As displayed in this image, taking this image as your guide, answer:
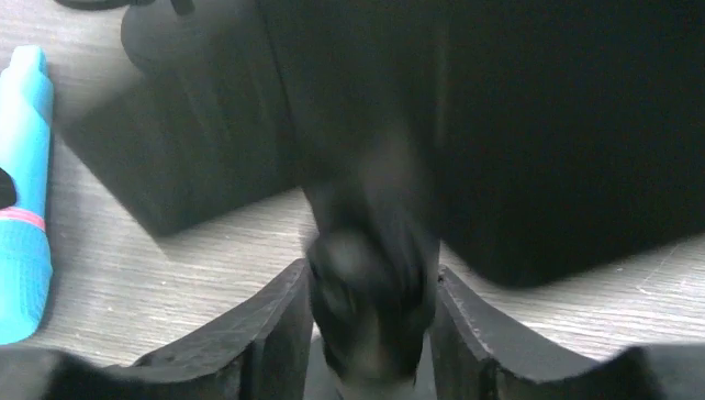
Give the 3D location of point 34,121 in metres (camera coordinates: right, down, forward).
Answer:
(-0.214, -0.053, 0.332)

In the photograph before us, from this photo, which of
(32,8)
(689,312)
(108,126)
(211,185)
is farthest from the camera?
(32,8)

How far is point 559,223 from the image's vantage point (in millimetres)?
294

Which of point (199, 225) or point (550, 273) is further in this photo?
point (199, 225)

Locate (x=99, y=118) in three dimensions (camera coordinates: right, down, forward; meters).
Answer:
(-0.188, -0.061, 0.364)

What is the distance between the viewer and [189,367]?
2.77 inches

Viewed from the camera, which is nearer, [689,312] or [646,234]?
[689,312]

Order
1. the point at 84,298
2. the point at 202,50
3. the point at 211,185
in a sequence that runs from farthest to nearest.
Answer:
the point at 202,50 > the point at 211,185 > the point at 84,298

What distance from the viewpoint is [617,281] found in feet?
0.89

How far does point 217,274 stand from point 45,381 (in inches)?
10.24

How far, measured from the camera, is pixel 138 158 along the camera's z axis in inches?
13.45

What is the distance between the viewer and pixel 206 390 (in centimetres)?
6.3

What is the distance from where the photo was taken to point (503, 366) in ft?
0.22

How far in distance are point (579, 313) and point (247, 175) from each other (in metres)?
0.23

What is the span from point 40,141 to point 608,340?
1.237 feet

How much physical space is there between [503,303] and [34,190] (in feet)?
0.96

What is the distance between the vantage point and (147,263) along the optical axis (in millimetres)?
297

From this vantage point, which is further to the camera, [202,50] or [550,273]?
[202,50]

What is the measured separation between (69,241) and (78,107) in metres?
0.12

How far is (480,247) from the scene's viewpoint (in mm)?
288

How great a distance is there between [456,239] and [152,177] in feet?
0.69

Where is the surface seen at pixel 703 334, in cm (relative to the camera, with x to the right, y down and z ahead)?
(19.8, 7.6, 25.2)

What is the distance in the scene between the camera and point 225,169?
0.33 metres
